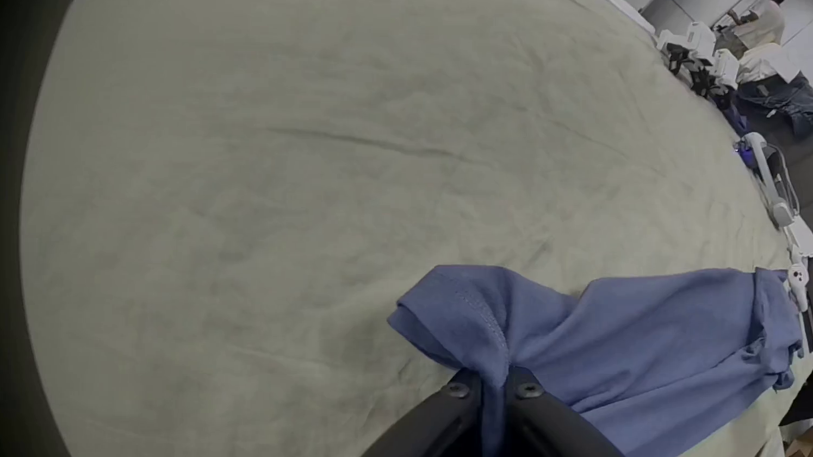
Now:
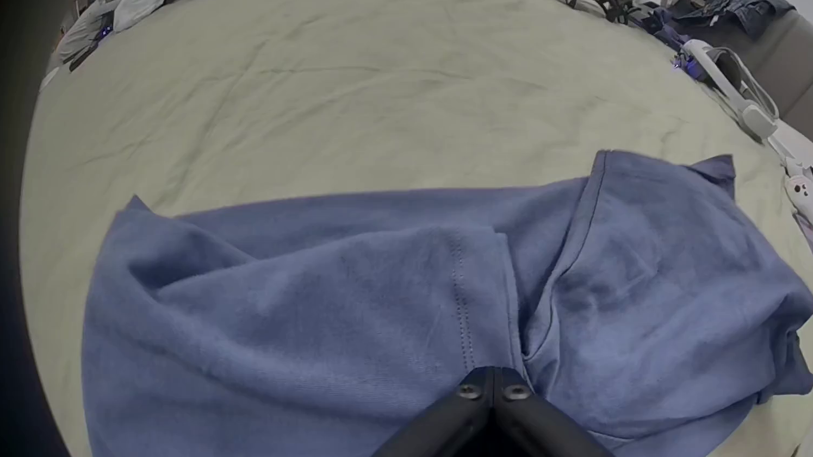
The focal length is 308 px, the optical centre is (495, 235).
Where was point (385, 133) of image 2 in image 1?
[652, 225]
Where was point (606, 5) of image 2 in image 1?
[697, 79]
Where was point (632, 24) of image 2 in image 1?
[709, 98]
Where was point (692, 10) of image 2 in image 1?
[755, 95]
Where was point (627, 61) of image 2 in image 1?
[716, 153]
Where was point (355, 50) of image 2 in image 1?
[604, 125]
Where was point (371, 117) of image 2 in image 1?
[642, 209]
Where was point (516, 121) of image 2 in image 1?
[691, 223]
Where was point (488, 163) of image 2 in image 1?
[688, 255]
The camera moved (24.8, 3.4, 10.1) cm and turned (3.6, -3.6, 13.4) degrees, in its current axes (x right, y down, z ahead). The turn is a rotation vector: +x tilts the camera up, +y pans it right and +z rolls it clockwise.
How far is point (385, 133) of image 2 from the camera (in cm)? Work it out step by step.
Same point in image 1: (652, 225)
Lens distortion: too large to triangulate
Depth ≈ 18.4 cm
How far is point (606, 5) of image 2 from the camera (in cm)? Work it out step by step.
Same point in image 1: (697, 79)
Lens distortion: too large to triangulate
Depth ≈ 64.1 cm
